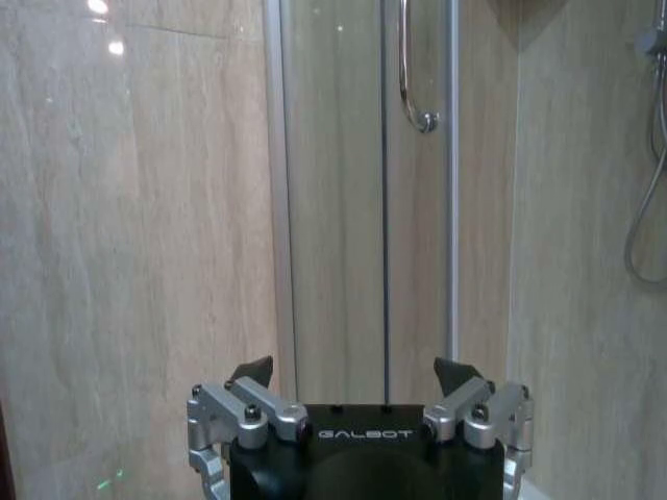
Question: how much behind point 109,193 is point 231,268
Use mm.
Answer: 117

Question: Estimate the distance from the camera to point 66,430. Use mm.
Answer: 624

Question: How far does the camera sit from point 161,47? Use mm.
Answer: 637

Question: Report the depth value at point 246,220. Use mm.
Answer: 741

